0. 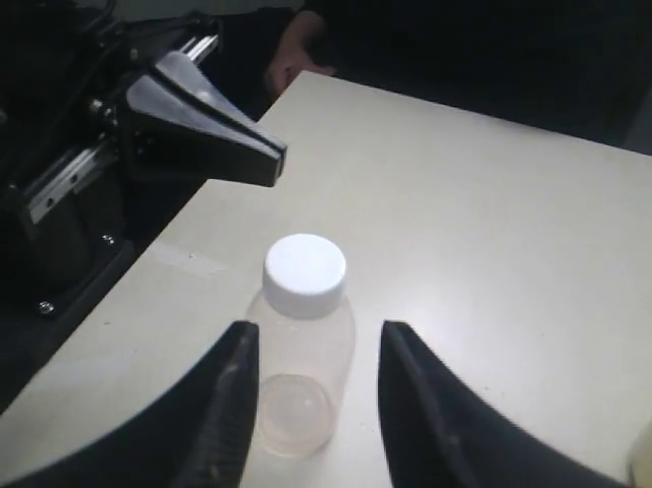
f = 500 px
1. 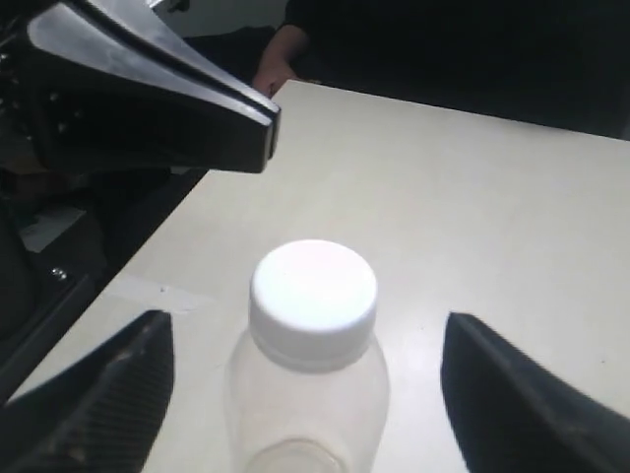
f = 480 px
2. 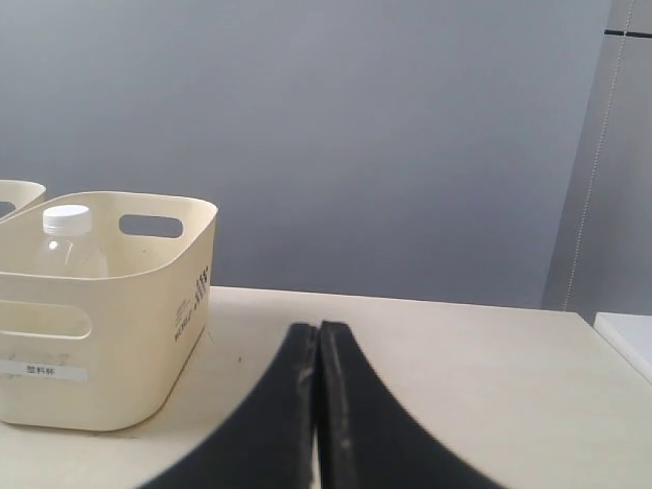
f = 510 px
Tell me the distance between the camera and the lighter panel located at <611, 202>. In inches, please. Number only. 40.8
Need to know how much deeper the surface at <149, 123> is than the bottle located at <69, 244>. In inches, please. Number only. 18.5
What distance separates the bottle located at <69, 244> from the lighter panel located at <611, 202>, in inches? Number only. 38.7
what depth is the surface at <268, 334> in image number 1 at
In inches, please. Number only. 5.5
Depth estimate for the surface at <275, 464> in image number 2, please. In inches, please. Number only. 2.6
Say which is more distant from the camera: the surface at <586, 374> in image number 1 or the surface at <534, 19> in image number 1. surface at <534, 19> in image number 1
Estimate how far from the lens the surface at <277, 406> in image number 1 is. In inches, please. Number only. 6.0
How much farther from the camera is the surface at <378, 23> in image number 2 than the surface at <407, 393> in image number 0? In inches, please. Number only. 32.0
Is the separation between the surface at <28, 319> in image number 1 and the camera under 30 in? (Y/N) Y
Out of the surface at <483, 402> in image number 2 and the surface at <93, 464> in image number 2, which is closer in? surface at <93, 464> in image number 2
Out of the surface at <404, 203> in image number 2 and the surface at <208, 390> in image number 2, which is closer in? surface at <208, 390> in image number 2
